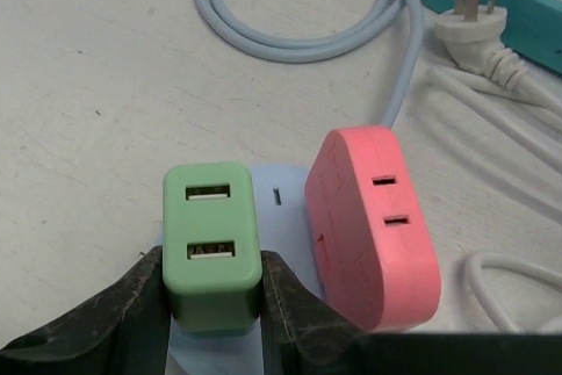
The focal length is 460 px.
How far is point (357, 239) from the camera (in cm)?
13.5
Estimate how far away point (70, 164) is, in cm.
23.6
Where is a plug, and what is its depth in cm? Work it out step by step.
Location: (213, 269)
Edge pixels: (163, 249), (259, 249)
Span in the image = 259 - 163 = 96 px
Actual span ≈ 2.5 cm
Distance from the camera = focal length · actual span / span in the image = 460 · 2.5 / 96 = 12.0 cm
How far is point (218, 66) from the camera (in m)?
0.26
